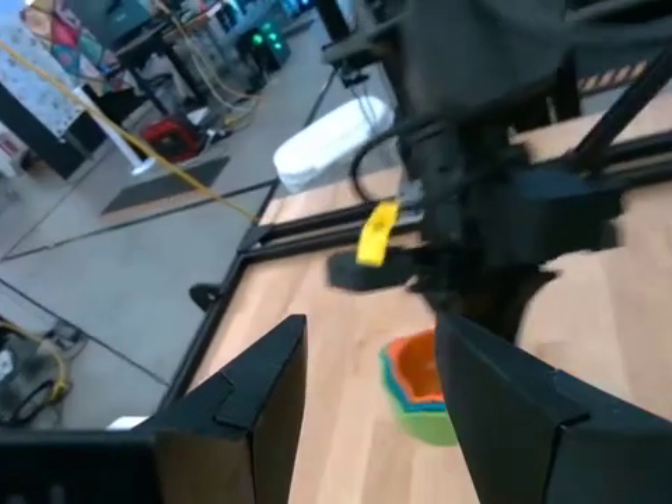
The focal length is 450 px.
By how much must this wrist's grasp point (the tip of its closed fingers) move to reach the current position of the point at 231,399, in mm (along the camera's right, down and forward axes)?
(-25, 1, -46)

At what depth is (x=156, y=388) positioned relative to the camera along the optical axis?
6.966 ft

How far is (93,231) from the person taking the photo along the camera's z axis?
4052mm

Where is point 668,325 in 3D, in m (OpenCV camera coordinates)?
(0.302, 0.067, 0.406)

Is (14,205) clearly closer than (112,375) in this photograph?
No

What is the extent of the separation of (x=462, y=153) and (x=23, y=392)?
3.098m

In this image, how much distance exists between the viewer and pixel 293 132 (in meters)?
3.518

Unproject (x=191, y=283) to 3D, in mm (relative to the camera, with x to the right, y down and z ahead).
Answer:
(-848, 185, 2653)

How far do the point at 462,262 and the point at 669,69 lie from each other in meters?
0.375

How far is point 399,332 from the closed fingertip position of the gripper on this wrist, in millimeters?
448

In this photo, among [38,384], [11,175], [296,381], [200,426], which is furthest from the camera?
[11,175]

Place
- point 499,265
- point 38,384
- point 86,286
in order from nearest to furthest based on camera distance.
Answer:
point 499,265
point 38,384
point 86,286

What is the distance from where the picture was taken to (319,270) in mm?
706

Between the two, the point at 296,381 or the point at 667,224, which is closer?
the point at 296,381

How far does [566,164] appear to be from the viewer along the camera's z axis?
56.3cm

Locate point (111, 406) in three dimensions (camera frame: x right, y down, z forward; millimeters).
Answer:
(-1084, 746, 2167)

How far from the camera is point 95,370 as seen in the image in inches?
97.18

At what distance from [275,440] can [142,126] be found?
15.176 feet

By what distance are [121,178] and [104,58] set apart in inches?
49.18

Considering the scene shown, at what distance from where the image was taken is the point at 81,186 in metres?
5.116

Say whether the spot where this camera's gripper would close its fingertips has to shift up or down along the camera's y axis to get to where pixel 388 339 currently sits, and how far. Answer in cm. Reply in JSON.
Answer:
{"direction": "down", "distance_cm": 8.5}

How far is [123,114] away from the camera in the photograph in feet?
13.925

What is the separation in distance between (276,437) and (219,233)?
2988 millimetres

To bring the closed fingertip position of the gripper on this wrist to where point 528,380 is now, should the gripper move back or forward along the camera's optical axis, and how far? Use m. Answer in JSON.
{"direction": "back", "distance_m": 0.040}

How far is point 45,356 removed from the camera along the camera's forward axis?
277.2 cm

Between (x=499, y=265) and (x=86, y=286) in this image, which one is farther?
(x=86, y=286)

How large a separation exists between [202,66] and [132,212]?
4.900ft
